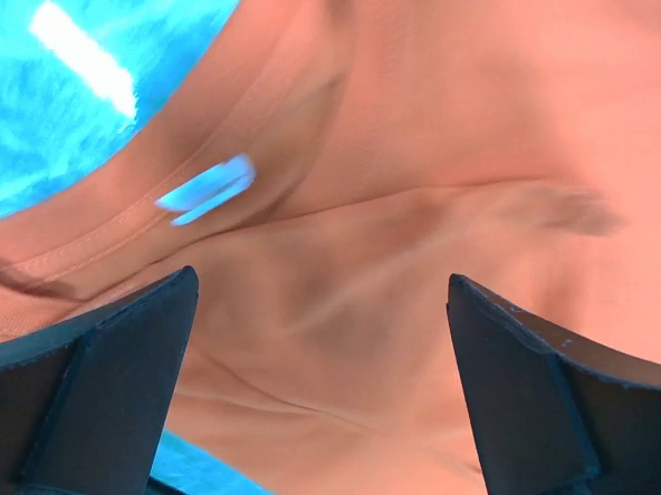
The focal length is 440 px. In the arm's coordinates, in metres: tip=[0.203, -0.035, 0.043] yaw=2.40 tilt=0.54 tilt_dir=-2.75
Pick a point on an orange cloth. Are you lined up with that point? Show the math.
Orange cloth: pixel (477, 118)
Where the gripper would land: (302, 239)
Offset right in the image ~ 0.071 m
Offset up in the image ~ 0.048 m
Image right, in the arm's axes = (cos(yaw), sin(yaw)) = (cos(2.40), sin(2.40)) = (-0.737, 0.675)
Image up, in the arm's axes = (-sin(yaw), cos(yaw)) = (-0.675, -0.737)
Move = offset right * image right + offset up * image up = 0.071 * (-0.737, 0.675) + 0.048 * (-0.675, -0.737) = (-0.085, 0.013) m
New position = tip + move = (0.203, -0.035) + (-0.085, 0.013) = (0.118, -0.022) m
Length of the move = sqrt((-0.085)**2 + 0.013**2) = 0.086 m
Lined up (within 0.02 m)? 0.086 >= 0.02, so no
